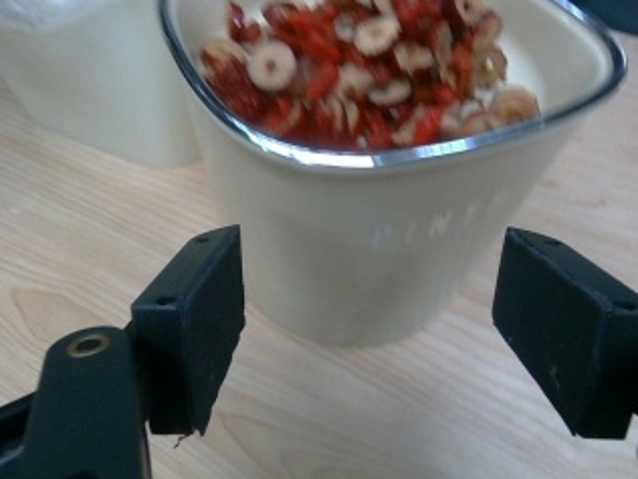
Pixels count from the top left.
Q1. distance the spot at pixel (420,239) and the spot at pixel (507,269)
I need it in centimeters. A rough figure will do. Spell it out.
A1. Five centimetres.

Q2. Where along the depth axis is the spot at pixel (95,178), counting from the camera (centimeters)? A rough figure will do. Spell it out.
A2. Twenty-seven centimetres.

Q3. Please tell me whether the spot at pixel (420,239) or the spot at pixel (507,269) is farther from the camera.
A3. The spot at pixel (420,239).

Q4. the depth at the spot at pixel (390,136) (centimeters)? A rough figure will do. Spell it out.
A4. Fourteen centimetres.

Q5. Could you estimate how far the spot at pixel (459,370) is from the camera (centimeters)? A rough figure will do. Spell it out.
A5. Twenty-one centimetres.

